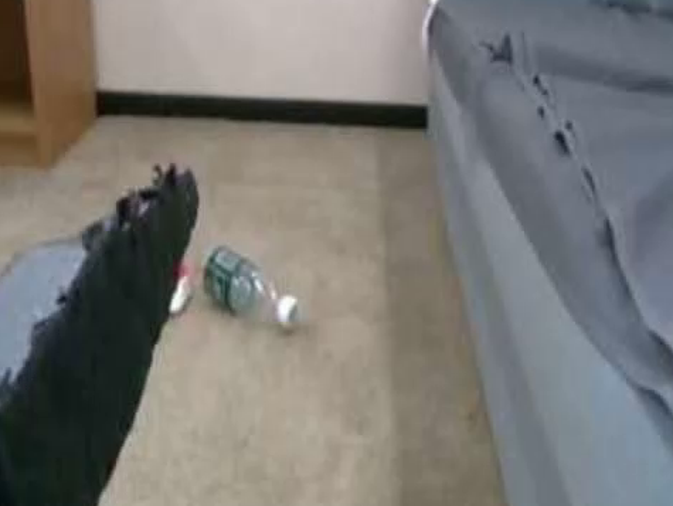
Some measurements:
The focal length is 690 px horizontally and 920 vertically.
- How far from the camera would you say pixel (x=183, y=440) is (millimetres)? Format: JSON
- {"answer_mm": 854}
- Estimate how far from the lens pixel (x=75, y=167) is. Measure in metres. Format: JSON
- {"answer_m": 1.513}
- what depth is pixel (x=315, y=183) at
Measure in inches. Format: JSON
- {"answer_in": 58.5}
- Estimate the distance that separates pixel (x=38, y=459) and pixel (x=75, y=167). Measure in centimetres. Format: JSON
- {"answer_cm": 151.5}
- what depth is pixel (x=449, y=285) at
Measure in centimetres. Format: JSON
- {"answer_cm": 116.2}
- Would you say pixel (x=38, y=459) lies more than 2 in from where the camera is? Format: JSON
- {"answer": true}
